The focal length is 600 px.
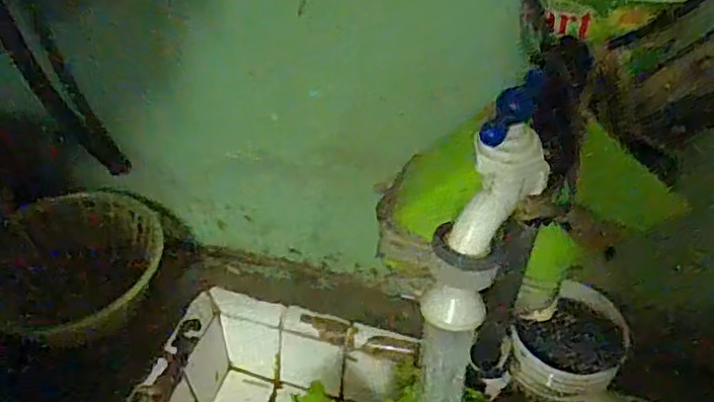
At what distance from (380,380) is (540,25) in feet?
1.485

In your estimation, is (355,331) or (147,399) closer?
(147,399)

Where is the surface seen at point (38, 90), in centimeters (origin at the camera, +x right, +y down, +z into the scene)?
(-33.2, -11.5, 61.9)

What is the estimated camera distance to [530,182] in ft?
1.111

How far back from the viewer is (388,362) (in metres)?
0.683

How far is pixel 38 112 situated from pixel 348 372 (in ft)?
1.478

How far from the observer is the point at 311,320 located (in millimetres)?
702

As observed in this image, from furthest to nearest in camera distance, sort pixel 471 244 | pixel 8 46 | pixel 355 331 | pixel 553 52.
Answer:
pixel 355 331 → pixel 8 46 → pixel 553 52 → pixel 471 244

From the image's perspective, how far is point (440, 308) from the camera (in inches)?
13.39

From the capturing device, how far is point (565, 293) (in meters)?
0.611

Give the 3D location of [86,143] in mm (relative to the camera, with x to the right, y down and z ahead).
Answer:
(-302, -64, 663)

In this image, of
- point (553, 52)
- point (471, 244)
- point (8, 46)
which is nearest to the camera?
point (471, 244)

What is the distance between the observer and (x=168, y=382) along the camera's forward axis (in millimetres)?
641

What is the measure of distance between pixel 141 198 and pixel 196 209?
0.066m

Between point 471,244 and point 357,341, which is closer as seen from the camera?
point 471,244

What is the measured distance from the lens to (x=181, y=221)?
730mm

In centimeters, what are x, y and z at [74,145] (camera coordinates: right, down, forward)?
(-31.3, -6.2, 65.7)

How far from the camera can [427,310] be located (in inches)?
13.50

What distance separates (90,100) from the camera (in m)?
0.652

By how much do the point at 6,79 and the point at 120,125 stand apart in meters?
0.120

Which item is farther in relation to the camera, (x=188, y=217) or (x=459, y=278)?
(x=188, y=217)

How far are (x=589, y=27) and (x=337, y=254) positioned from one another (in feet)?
1.413

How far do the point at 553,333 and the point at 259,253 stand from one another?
0.360 m
